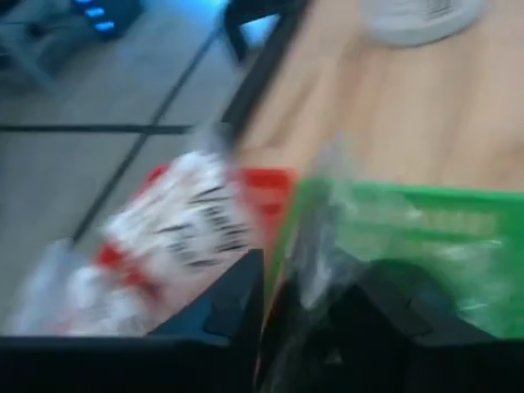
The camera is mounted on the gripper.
Does the right side of the frame lie nearer to the green basket at (467, 216) than the left side does? Answer: yes
Left or right: which direction should I push the green basket at (467, 216) to widen its gap from the photo's centre line? Answer: right
